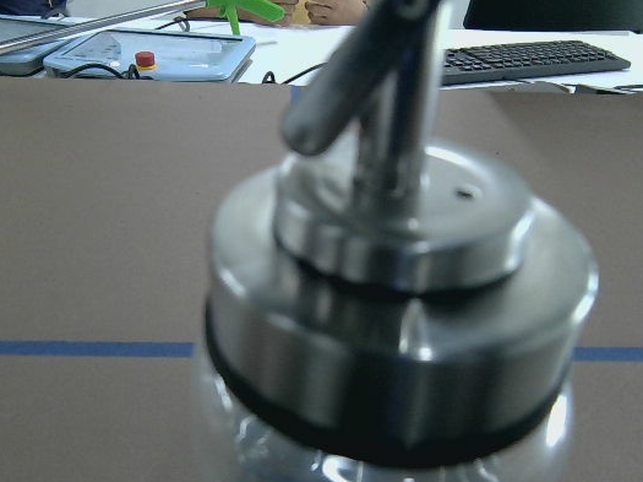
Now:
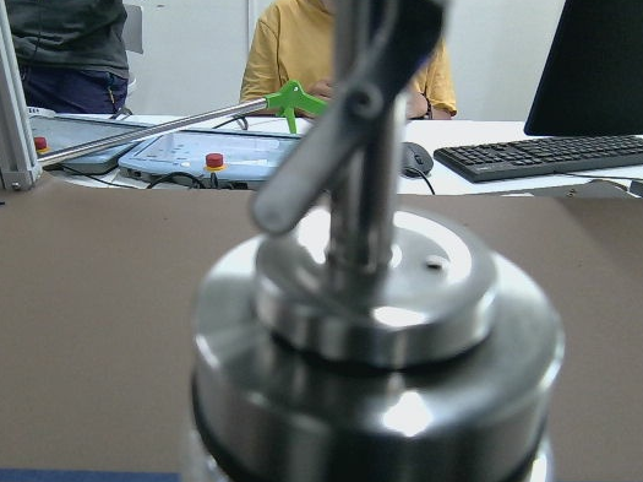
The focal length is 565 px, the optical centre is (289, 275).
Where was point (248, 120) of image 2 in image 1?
[190, 23]
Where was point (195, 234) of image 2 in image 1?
[100, 122]
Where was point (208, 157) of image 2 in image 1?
[138, 55]
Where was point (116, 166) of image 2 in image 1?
[42, 66]
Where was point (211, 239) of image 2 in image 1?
[117, 127]
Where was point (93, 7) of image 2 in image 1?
out of view
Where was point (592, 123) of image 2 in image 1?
[533, 16]
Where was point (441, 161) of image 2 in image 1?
hidden
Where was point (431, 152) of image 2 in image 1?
hidden
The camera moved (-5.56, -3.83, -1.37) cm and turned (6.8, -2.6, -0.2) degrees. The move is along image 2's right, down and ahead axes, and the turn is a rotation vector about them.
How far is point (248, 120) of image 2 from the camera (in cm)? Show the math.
Match in image 1: (190, 23)
Lens distortion: small
Without the rotation = (190, 23) rotated by (-6.8, 2.6, 0.2) degrees = (221, 101)
Shift in x = 221 - 248 = -27 px
Pixels from centre = 221 - 289 = -68 px
Depth = (focal length * move right - pixels from centre * move ahead) / shift = (565 * (-5.56) - (-68) * (-1.37)) / (-27) = (-3141.4 - 93.16) / (-27) = -3234.56 / (-27) = 119.8 cm
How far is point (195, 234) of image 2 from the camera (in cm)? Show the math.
Match in image 1: (100, 122)
Lens distortion: small
Without the rotation = (100, 122) rotated by (-6.8, 2.6, 0.2) degrees = (133, 193)
Shift in x = 133 - 195 = -62 px
Pixels from centre = 133 - 289 = -156 px
Depth = (focal length * move right - pixels from centre * move ahead) / shift = (565 * (-5.56) - (-156) * (-1.37)) / (-62) = (-3141.4 - 213.72) / (-62) = -3355.12 / (-62) = 54.1 cm
